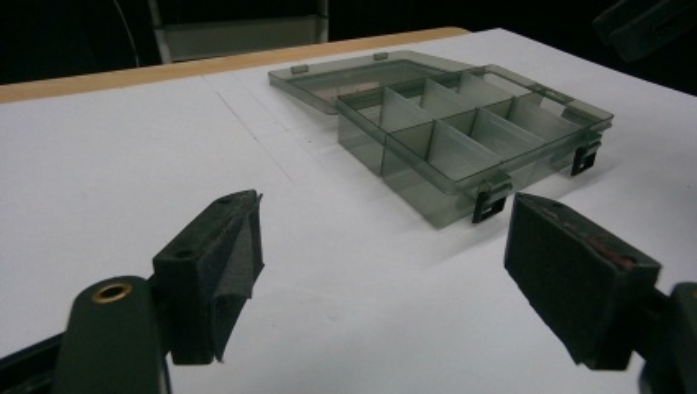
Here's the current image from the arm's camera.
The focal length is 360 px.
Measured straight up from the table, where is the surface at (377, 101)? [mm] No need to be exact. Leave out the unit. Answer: 30
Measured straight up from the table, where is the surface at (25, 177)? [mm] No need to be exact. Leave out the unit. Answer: 0
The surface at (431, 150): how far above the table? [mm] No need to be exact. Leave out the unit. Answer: 17
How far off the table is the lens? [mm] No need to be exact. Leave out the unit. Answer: 165
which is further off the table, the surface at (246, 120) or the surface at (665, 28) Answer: surface at (665, 28)
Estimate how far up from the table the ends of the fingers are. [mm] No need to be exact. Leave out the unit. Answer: 87
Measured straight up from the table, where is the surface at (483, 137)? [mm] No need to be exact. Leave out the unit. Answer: 21
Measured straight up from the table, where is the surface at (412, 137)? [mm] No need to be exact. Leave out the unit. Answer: 32
